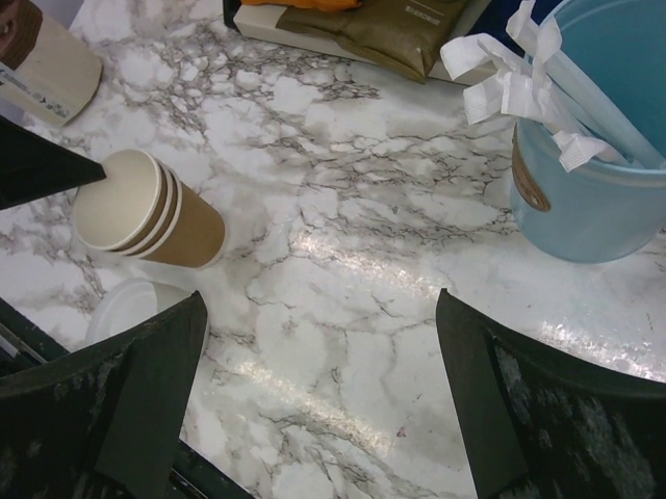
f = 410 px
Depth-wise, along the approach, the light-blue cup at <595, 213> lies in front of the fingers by 2.8 inches.
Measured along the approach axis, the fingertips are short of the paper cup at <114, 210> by 6.0 inches.
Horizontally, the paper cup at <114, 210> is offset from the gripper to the left.
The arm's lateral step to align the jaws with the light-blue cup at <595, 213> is 5.7 inches to the right.
